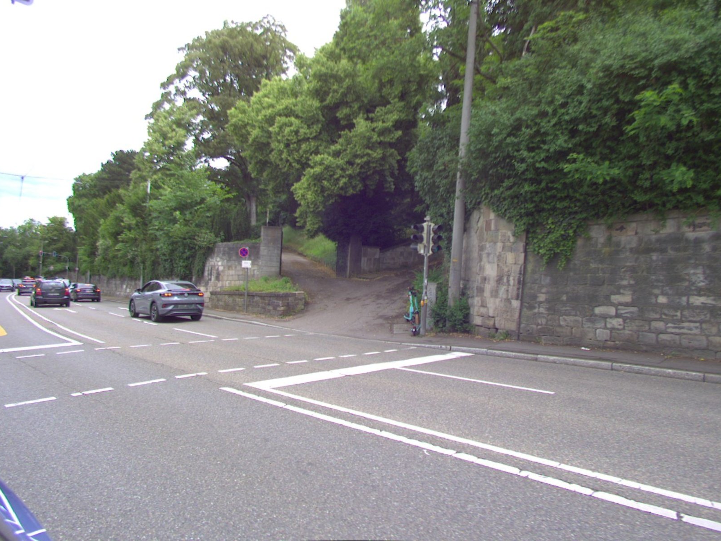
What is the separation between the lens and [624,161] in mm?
9518

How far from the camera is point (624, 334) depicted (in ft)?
32.3

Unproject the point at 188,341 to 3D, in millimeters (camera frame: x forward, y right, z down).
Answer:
(11419, -4381, 1765)

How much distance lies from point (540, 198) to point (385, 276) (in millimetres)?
13661

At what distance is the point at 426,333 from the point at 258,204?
4713 centimetres

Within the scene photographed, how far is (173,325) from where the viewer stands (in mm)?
15991

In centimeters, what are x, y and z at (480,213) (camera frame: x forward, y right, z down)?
(1274, 339, -157)

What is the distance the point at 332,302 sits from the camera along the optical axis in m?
19.6

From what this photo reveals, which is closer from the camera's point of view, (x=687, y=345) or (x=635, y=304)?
(x=687, y=345)

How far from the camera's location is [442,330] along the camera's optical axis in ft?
44.0

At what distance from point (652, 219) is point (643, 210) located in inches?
10.4

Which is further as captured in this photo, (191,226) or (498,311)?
(191,226)

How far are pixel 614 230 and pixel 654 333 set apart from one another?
91.5 inches

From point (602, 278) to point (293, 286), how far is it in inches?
598

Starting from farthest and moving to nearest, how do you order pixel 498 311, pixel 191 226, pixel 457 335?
pixel 191 226 > pixel 457 335 > pixel 498 311

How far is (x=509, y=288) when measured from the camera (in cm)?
1166

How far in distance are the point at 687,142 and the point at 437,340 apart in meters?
6.89

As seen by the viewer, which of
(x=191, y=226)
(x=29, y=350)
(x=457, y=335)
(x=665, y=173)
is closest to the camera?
(x=665, y=173)

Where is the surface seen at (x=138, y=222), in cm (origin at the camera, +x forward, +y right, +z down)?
(3348, -1665, -349)

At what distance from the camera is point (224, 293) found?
22.5m

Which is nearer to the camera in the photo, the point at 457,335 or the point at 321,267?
the point at 457,335

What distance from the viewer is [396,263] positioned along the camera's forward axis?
2659 cm

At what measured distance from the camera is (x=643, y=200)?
10276 mm
